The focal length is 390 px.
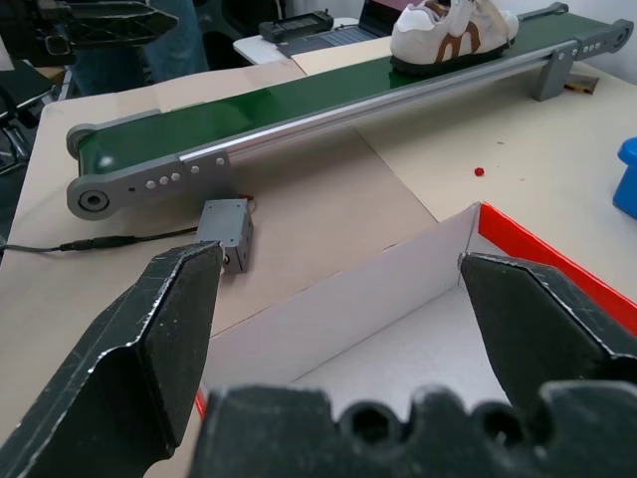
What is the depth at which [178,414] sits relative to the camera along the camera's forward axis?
6.9 cm

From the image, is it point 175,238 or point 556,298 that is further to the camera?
point 175,238

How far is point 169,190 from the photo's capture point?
0.338 meters

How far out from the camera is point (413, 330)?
0.911 feet

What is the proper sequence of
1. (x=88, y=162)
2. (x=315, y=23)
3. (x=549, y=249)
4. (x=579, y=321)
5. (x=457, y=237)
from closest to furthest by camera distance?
(x=579, y=321)
(x=549, y=249)
(x=457, y=237)
(x=88, y=162)
(x=315, y=23)

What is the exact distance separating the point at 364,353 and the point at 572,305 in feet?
0.693

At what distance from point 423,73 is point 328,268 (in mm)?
253

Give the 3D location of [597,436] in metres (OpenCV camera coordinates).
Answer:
(0.032, 0.023, 0.045)

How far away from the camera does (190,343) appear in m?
0.076

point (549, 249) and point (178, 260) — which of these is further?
point (549, 249)

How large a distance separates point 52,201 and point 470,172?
0.436 meters

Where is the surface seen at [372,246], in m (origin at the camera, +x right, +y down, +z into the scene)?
(0.049, 0.009, 0.341)

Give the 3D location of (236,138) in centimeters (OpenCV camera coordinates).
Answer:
(-7.0, -8.6, 35.0)

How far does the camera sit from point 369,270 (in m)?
0.225

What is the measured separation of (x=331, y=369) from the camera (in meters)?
0.260

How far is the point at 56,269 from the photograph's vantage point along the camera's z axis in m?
0.336

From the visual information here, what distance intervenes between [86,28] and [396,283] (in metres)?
0.285

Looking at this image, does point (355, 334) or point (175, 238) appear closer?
point (355, 334)

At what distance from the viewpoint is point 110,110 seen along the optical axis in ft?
1.851

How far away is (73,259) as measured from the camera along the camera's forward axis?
1.130 feet

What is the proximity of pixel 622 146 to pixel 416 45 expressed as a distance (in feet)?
0.696

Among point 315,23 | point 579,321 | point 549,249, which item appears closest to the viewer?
point 579,321

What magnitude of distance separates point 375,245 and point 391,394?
13.3 centimetres
